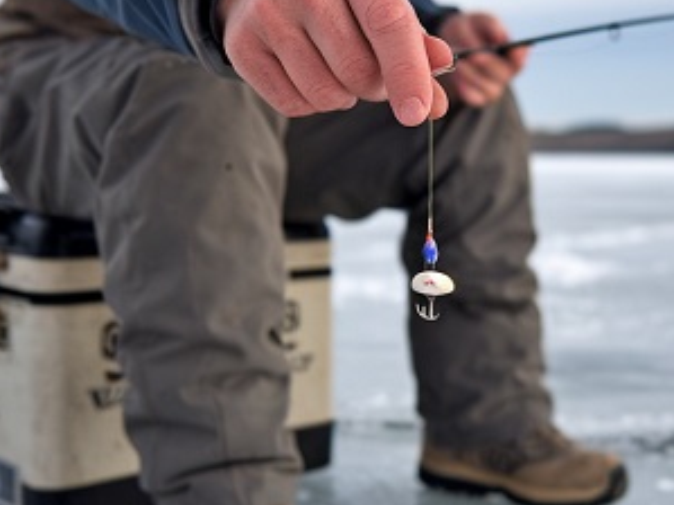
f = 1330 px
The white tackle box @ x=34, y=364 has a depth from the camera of 1.50 meters.
